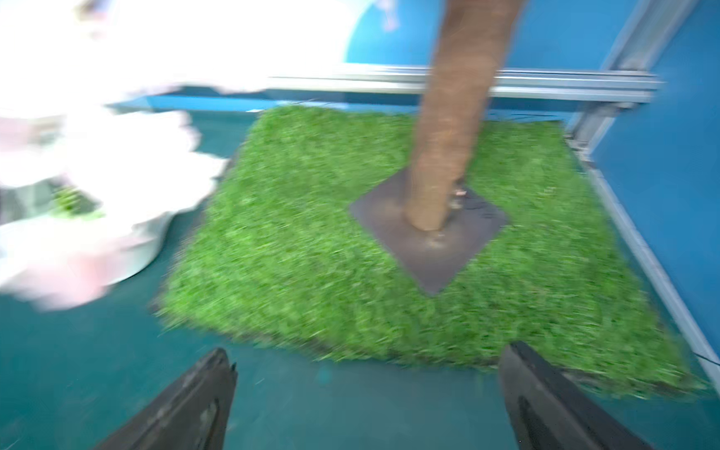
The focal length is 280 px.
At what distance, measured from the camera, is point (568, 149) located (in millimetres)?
423

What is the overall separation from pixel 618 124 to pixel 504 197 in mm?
221

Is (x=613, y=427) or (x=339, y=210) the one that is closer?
(x=613, y=427)

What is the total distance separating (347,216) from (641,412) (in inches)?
12.40

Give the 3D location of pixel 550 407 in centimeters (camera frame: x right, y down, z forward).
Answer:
(4.9, 4.3, 7.4)

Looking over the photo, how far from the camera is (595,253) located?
0.325 meters

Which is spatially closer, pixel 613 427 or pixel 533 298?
pixel 613 427

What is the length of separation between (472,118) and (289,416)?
0.897 feet

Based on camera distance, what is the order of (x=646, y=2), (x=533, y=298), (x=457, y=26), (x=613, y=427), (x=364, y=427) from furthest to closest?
(x=646, y=2), (x=533, y=298), (x=364, y=427), (x=457, y=26), (x=613, y=427)

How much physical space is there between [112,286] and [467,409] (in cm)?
37.8

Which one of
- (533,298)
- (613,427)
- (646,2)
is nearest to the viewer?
(613,427)

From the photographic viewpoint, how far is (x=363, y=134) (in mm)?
459

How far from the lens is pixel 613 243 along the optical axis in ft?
1.098

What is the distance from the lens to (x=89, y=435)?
232mm

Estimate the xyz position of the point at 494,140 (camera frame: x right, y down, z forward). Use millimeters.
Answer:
(212, -126, 436)

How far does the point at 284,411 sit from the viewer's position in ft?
0.788

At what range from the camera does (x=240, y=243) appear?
33.4 cm

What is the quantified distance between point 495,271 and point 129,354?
0.375 meters

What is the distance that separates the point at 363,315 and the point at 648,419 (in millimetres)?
244

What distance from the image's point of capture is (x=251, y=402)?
24.4cm

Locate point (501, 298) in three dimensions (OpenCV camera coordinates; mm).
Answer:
(146, 69, 293)

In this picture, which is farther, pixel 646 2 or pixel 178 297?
pixel 646 2

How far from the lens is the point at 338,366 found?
10.25 inches
